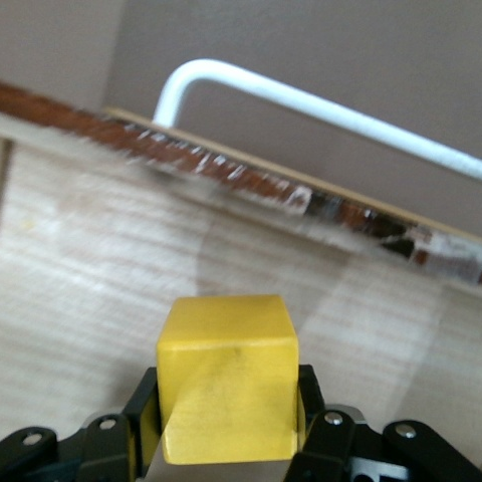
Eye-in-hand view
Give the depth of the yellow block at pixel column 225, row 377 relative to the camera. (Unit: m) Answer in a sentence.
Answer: From the look of it, the yellow block at pixel column 225, row 377 is 0.135 metres from the camera.
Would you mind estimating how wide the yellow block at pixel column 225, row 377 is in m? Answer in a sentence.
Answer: From the image, the width of the yellow block at pixel column 225, row 377 is estimated at 0.049 metres.
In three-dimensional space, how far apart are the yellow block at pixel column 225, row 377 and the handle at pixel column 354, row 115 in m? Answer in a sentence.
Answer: The distance separating the yellow block at pixel column 225, row 377 and the handle at pixel column 354, row 115 is roughly 0.109 metres.
